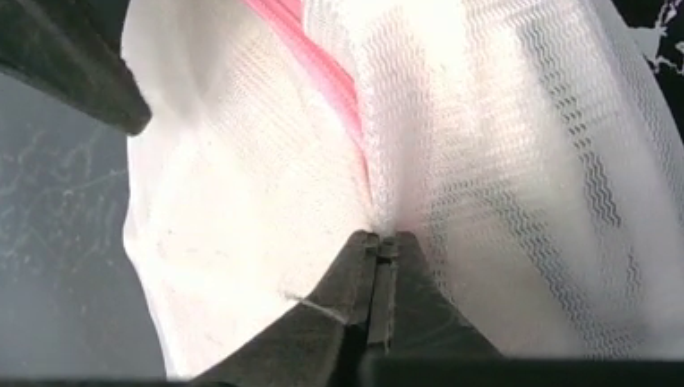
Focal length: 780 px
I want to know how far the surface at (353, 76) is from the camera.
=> 14.1 cm
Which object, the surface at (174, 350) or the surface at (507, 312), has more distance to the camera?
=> the surface at (174, 350)
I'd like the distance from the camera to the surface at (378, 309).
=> 10.1 cm
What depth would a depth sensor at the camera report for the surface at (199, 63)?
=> 18.0 cm
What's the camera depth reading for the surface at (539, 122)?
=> 13.2 cm
